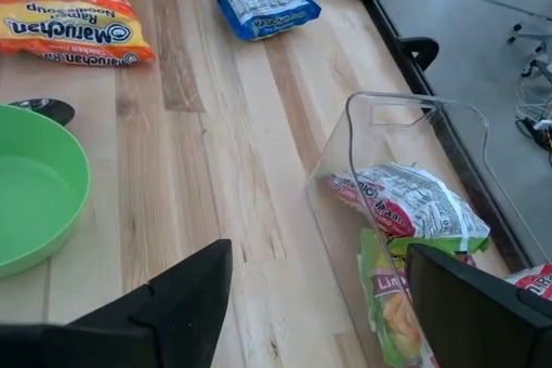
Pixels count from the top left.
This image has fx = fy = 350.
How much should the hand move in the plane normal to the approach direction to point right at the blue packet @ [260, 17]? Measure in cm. The alignment correction needed for the blue packet @ [260, 17] in gripper coordinates is 4.5 cm to the left and 11.0 cm up.
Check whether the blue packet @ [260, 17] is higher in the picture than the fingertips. Yes.
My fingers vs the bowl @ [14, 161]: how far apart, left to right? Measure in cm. For the bowl @ [14, 161]: 21.5 cm to the left.
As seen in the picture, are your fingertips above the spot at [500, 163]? No.
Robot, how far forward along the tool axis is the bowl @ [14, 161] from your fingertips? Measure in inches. 6.2 in.
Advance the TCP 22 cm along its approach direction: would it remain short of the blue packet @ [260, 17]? Yes.
